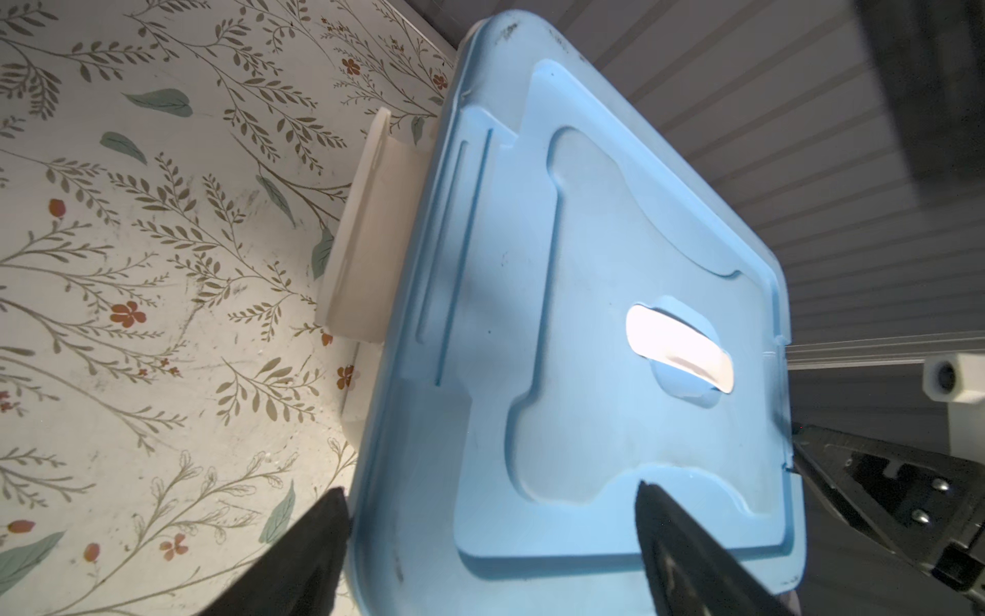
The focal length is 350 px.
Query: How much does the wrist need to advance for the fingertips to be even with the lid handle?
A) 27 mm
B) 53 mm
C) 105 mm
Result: C
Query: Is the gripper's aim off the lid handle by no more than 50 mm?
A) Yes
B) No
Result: B
